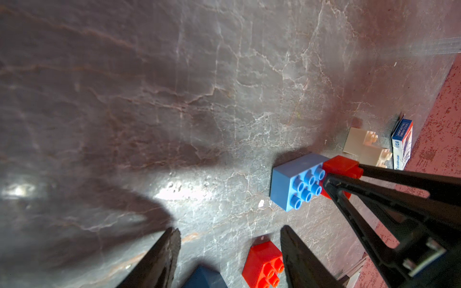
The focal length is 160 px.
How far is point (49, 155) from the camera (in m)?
0.064
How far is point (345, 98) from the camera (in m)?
0.184
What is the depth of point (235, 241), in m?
0.144
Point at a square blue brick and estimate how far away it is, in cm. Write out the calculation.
Location: (290, 173)
Opposite edges: (270, 194), (324, 172)
Size in pixels = sqrt((324 - 270)**2 + (194 - 172)**2) = 58 px
True size ~ 5.4 cm
Distance = focal length * true size / size in pixels = 160 * 5.4 / 58 = 14.9 cm
